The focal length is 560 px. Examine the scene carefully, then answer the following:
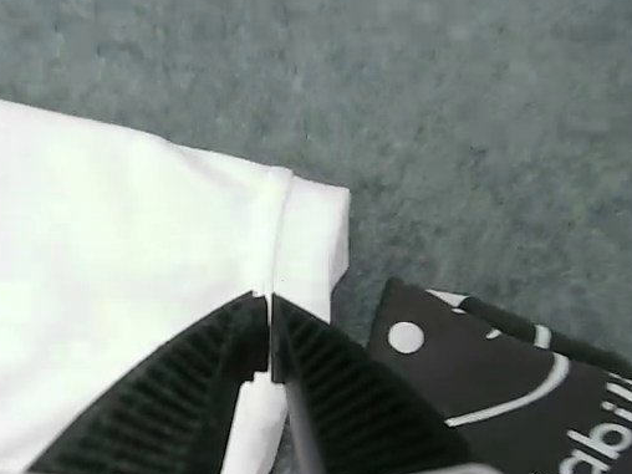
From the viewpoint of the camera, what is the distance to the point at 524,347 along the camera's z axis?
0.188 metres

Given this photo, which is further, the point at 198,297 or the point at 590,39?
the point at 590,39

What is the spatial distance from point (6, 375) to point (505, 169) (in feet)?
0.596

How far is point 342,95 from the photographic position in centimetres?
19.0

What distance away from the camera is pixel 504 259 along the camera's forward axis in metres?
0.207

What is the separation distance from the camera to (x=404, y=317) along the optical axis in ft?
0.605

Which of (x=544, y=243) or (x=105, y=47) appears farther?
(x=544, y=243)

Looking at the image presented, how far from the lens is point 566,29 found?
0.200 m

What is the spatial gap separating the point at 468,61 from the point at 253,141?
79 mm

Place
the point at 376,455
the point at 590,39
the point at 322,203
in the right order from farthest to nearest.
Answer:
the point at 590,39, the point at 322,203, the point at 376,455

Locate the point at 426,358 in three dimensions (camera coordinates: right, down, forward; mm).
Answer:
(36, 40, 185)

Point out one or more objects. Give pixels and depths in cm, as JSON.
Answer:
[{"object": "white shirt", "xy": [75, 255], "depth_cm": 18.2}]

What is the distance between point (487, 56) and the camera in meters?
0.197

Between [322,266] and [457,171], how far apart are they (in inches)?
2.54

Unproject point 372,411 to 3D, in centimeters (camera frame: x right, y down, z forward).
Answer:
(1.0, 2.9, 9.6)

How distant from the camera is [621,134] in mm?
208

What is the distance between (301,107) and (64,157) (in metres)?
0.078

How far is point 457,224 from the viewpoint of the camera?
0.664 ft
